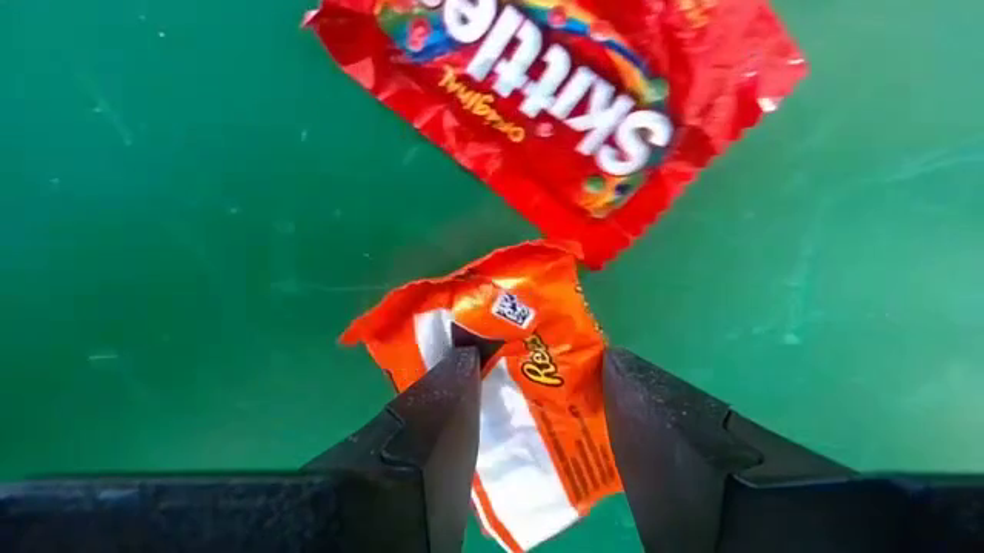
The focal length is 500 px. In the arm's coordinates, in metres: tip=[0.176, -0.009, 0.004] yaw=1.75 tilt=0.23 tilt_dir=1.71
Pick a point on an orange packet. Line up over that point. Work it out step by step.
Orange packet: at (515, 361)
Going straight down, the gripper lands at: (542, 367)
Gap right in the image ≈ -0.007 m
Gap up in the image ≈ 0.004 m
Image right, in the arm's axes = (cos(yaw), sin(yaw)) = (cos(1.75), sin(1.75)) = (-0.178, 0.984)
Image up, in the arm's axes = (-sin(yaw), cos(yaw)) = (-0.984, -0.178)
Move = gap right × image right + gap up × image up = -0.007 × (-0.178, 0.984) + 0.004 × (-0.984, -0.178) = (-0.003, -0.008) m
New position = tip + move = (0.176, -0.009) + (-0.003, -0.008) = (0.173, -0.017) m
Distance to move = √((-0.003)² + (-0.008)²) = 0.009 m
Lined up already (within 0.02 m)? 0.009 < 0.02, so yes
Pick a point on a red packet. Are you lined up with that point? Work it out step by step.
Red packet: at (555, 92)
Going straight down, the gripper lands at: (542, 367)
Gap right in the image ≈ 0.002 m
Gap up in the image ≈ 0.057 m
Image right, in the arm's axes = (cos(yaw), sin(yaw)) = (cos(1.75), sin(1.75)) = (-0.178, 0.984)
Image up, in the arm's axes = (-sin(yaw), cos(yaw)) = (-0.984, -0.178)
Move = gap right × image right + gap up × image up = 0.002 × (-0.178, 0.984) + 0.057 × (-0.984, -0.178) = (-0.056, -0.008) m
New position = tip + move = (0.176, -0.009) + (-0.056, -0.008) = (0.120, -0.017) m
Distance to move = √((-0.056)² + (-0.008)²) = 0.057 m
Lined up (within 0.02 m)? 0.057 ≥ 0.02, so no
